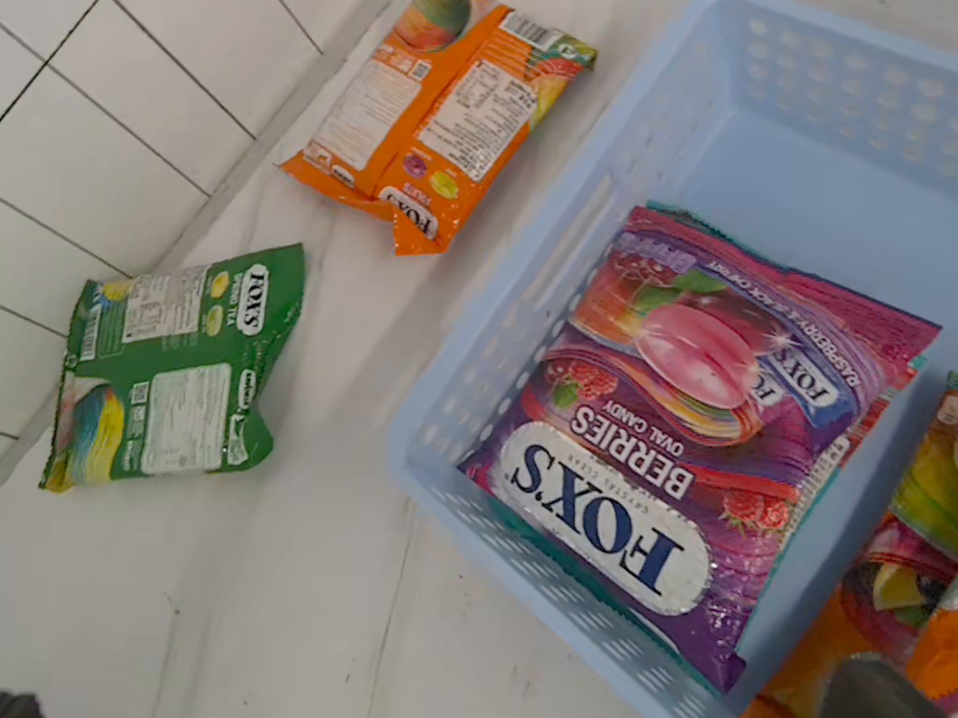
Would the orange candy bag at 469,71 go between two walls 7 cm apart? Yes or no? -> no
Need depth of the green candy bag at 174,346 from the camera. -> The camera is separated from the green candy bag at 174,346 by 47.5 cm.
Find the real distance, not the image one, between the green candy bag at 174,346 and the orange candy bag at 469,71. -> Taking depth into account, the green candy bag at 174,346 and the orange candy bag at 469,71 are 23.4 cm apart.
